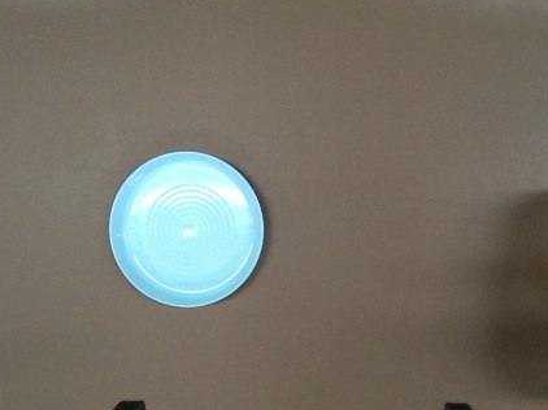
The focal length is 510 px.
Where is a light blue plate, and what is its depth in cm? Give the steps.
Pixel: (187, 222)
Edges: (186, 152), (186, 306)
Size in pixels = 306 - 152 = 154 px
Actual size ~ 18.5 cm
Depth = focal length * actual size / size in pixels = 510 * 18.5 / 154 = 61.3 cm
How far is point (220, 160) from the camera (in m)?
0.594
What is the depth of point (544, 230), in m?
0.607
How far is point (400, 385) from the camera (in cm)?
61.8
